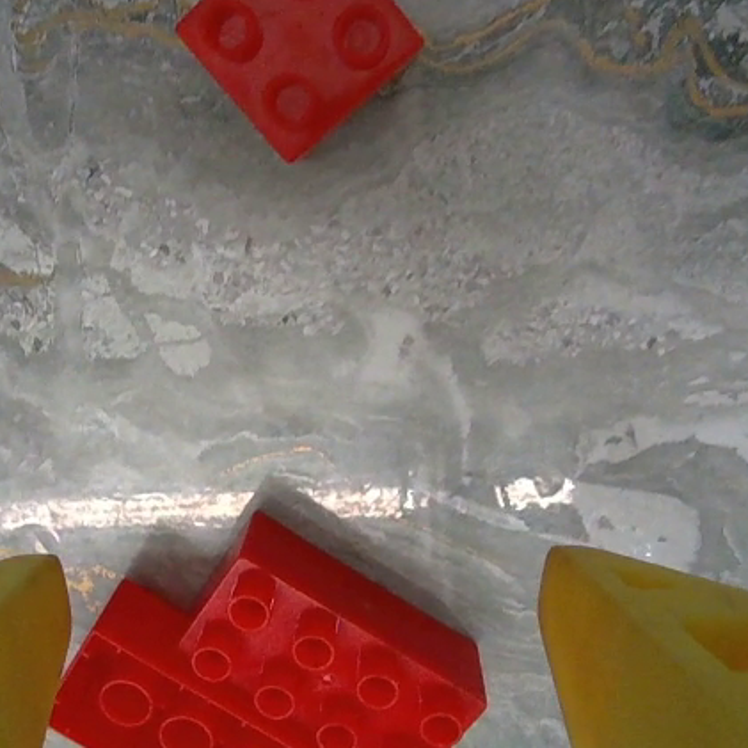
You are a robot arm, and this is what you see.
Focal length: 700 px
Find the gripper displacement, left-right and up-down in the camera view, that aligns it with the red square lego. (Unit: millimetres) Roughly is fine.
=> You'd go 0 millimetres to the left and 67 millimetres up.
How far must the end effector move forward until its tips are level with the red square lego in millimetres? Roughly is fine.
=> Roughly 58 millimetres ahead of the tips.
